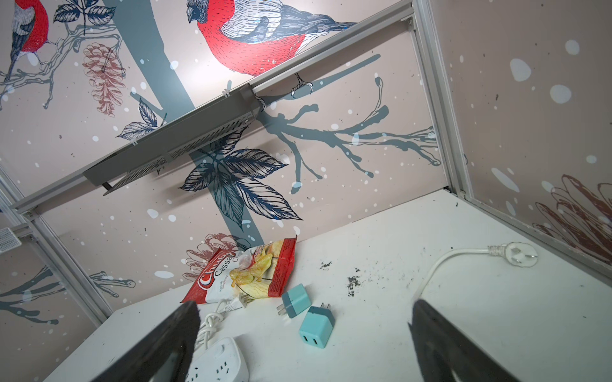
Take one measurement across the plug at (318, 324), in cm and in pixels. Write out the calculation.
Actual size ≈ 4.4 cm
Opposite edges: (304, 318), (332, 330)
Apparent size = √((332 - 304)² + (330 - 318)²) = 30 px
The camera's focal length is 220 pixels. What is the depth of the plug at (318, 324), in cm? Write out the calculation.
Depth = focal length × actual size / apparent size = 220 × 4.4 / 30 = 32.3 cm
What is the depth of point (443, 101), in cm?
50.8
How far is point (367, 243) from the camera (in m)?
0.492
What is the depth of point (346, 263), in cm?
46.1
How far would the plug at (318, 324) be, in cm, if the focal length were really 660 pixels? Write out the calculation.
Depth = focal length × actual size / apparent size = 660 × 4.4 / 30 = 96.8 cm
